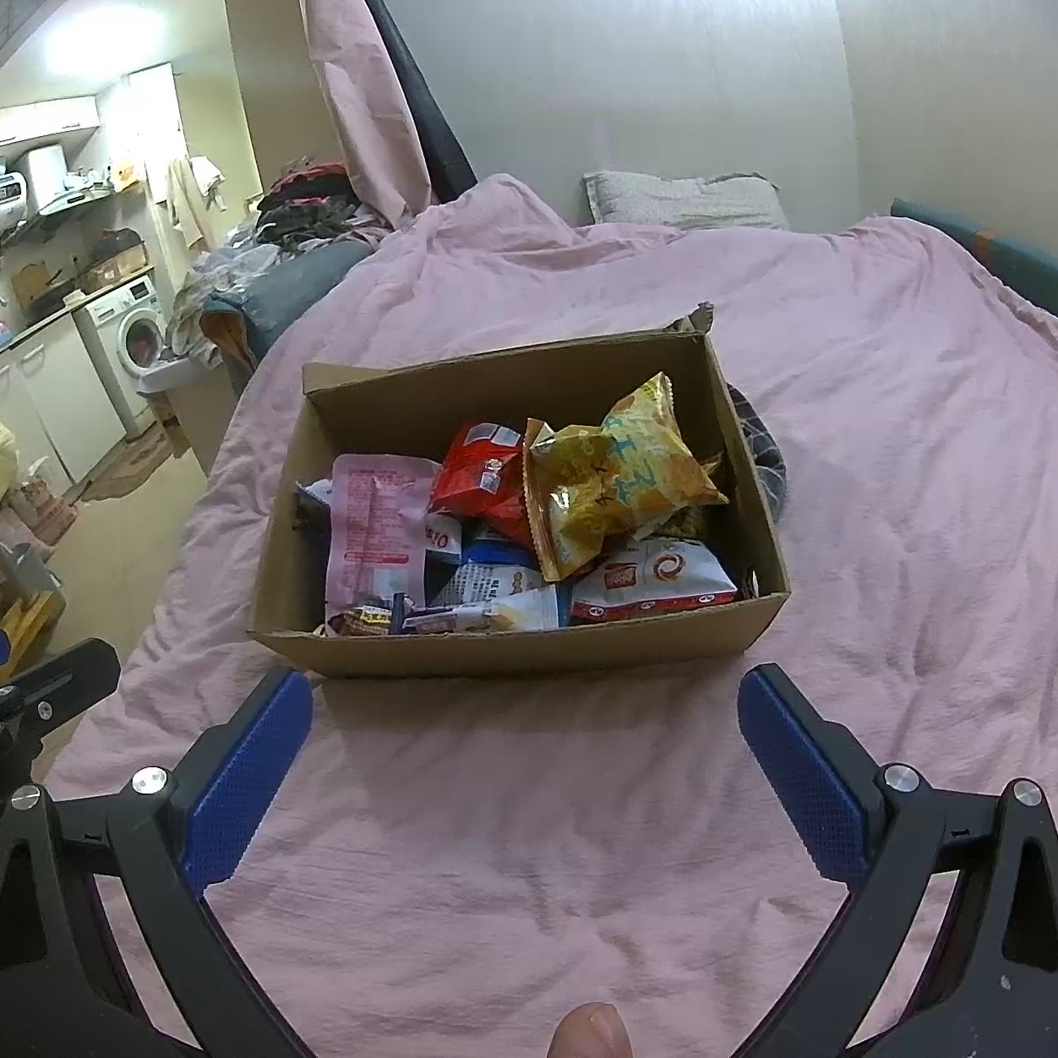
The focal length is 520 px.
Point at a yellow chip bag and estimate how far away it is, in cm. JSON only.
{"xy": [618, 476], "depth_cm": 24.7}
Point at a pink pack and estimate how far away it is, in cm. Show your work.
Position in the image: (378, 506)
Edges: (377, 602), (386, 455)
Apparent size = √((386 − 377)² + (602 − 455)²) = 147 px
True size ≈ 8.7 cm
Depth = focal length × true size ÷ apparent size = 520 × 8.7 ÷ 147 = 30.8 cm
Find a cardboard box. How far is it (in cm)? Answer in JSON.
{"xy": [411, 411], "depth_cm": 36.2}
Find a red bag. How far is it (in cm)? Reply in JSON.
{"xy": [482, 468], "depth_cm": 29.5}
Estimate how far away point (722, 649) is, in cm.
28.2
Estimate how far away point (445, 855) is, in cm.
22.1
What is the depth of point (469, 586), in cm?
28.9
